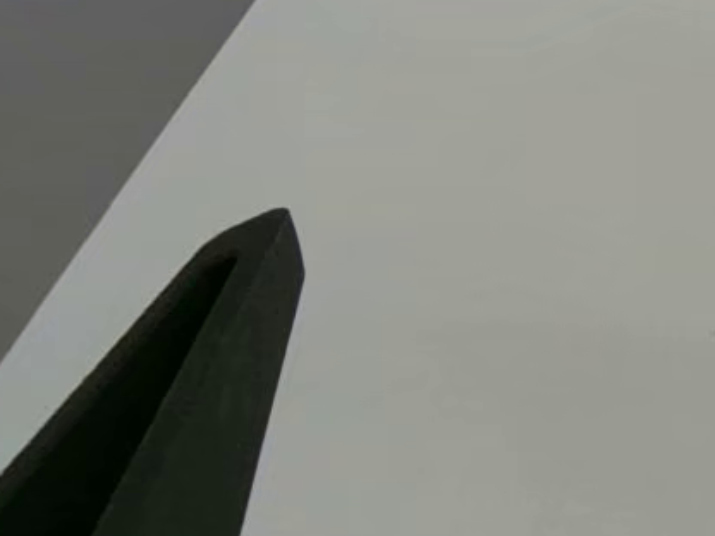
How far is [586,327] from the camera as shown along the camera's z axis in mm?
415

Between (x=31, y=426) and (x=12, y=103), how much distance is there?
553 millimetres

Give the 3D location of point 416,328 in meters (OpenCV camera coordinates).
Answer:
(0.023, 0.023, 0.424)

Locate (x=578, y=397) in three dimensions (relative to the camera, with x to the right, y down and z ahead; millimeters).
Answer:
(78, 46, 388)

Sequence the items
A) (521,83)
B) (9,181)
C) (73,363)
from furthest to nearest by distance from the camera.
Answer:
1. (9,181)
2. (521,83)
3. (73,363)

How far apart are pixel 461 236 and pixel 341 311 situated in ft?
0.204

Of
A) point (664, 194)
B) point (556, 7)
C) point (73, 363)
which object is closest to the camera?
point (73, 363)

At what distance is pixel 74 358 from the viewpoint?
0.432 meters

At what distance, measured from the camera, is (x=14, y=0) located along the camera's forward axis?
2.775 feet

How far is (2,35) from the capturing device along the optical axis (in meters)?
0.870

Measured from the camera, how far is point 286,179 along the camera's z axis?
19.95 inches

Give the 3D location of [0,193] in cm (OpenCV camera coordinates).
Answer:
(-27.0, -5.8, 97.9)

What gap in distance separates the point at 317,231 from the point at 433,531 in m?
0.162

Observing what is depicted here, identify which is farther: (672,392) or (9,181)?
(9,181)

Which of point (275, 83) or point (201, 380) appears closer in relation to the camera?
point (201, 380)

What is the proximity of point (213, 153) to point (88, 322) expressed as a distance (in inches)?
4.40

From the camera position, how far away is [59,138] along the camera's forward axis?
3.024 ft

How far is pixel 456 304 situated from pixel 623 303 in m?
0.064

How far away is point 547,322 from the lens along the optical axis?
419 mm

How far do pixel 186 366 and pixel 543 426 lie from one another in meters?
0.295

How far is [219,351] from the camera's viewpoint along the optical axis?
0.101m

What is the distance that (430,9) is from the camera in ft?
2.027

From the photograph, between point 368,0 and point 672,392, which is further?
point 368,0
